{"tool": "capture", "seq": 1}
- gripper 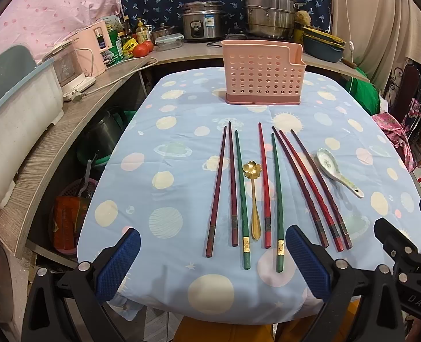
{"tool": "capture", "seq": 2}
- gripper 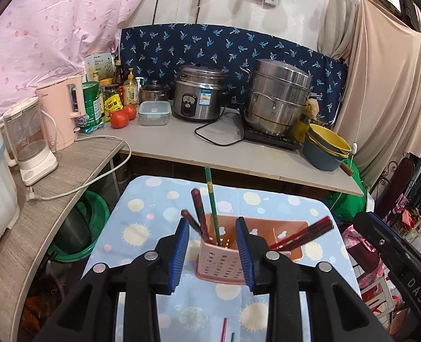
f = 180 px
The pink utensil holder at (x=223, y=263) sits 26 cm from the camera.
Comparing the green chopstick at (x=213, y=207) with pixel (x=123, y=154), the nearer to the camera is the green chopstick at (x=213, y=207).
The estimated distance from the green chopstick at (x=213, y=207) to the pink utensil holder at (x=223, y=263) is 9 cm.
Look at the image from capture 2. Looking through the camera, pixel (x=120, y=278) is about 6 cm away.
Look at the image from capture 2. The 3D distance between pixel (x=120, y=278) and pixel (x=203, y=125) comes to 81 cm.
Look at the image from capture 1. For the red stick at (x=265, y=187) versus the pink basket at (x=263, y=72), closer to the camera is the red stick.
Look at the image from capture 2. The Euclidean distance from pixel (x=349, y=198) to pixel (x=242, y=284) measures 82 cm.
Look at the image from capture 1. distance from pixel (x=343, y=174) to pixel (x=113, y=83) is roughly 63 cm
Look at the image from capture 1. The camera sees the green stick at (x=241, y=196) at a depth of 24 cm.
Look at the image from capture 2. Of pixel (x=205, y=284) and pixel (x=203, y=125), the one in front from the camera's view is pixel (x=205, y=284).
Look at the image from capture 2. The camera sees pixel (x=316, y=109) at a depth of 76 cm.
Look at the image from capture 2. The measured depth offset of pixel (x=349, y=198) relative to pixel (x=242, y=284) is 43 cm.
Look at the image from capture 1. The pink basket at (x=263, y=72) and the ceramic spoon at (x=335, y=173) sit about 25 cm from each other.
